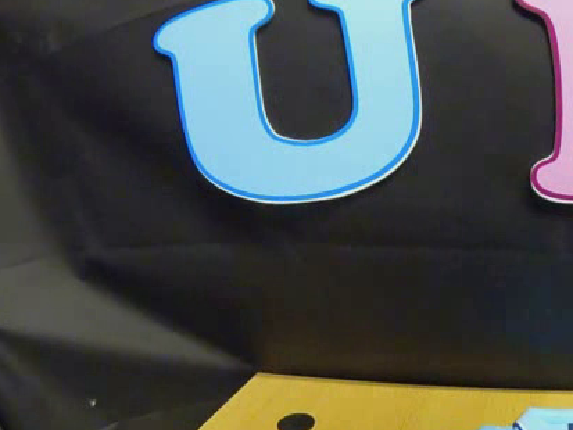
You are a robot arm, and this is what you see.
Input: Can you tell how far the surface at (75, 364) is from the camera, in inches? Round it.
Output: About 26 inches.
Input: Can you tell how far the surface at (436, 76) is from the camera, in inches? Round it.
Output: About 17 inches.
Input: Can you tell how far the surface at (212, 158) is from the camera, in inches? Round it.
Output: About 21 inches.
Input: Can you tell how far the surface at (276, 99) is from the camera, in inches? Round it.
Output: About 19 inches.
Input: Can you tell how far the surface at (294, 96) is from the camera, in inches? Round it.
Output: About 19 inches.
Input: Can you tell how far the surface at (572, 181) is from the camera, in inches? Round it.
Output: About 16 inches.
